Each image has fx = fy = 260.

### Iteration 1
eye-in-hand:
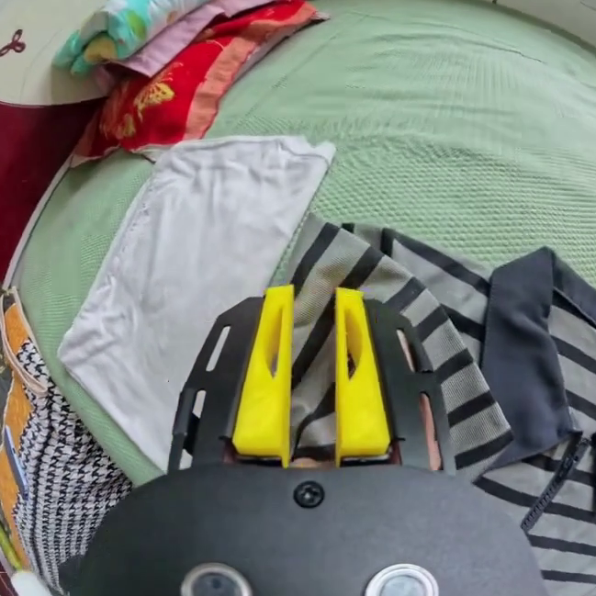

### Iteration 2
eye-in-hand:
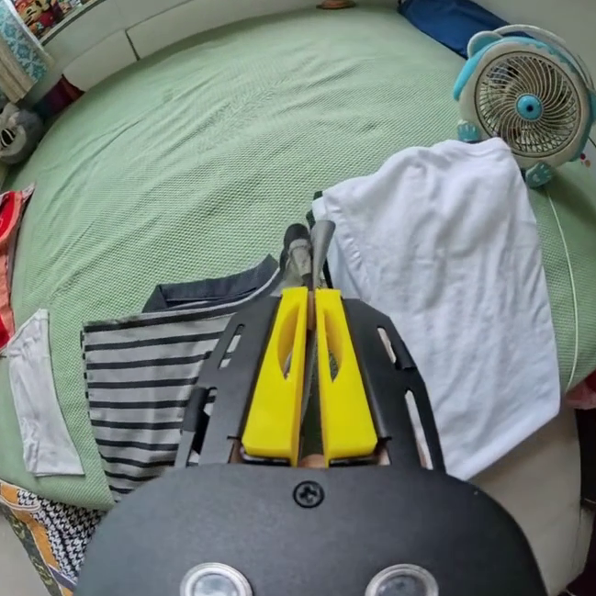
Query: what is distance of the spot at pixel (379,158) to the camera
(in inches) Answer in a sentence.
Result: Seen from the camera, the spot at pixel (379,158) lies at a depth of 17.9 inches.
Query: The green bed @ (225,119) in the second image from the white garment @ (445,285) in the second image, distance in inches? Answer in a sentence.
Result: The 3D distance between the green bed @ (225,119) in the second image and the white garment @ (445,285) in the second image comes to 25.8 inches.
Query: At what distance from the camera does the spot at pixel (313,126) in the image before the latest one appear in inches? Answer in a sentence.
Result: The picture puts the spot at pixel (313,126) in the image before the latest one at a depth of 11.9 inches.
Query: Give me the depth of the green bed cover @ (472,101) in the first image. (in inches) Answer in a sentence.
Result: The distance between the lens and the green bed cover @ (472,101) in the first image is 9.6 inches.
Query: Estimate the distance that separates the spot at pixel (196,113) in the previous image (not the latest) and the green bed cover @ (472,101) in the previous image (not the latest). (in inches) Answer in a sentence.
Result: The estimated distance from the green bed cover @ (472,101) in the previous image (not the latest) to the spot at pixel (196,113) in the previous image (not the latest) is 17.9 inches.
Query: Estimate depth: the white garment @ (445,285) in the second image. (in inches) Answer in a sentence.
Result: Relative to the camera, the white garment @ (445,285) in the second image sits at a depth of 10.0 inches.
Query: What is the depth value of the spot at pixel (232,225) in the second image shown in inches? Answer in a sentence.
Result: The estimated depth of the spot at pixel (232,225) in the second image shown from the camera is 18.6 inches.
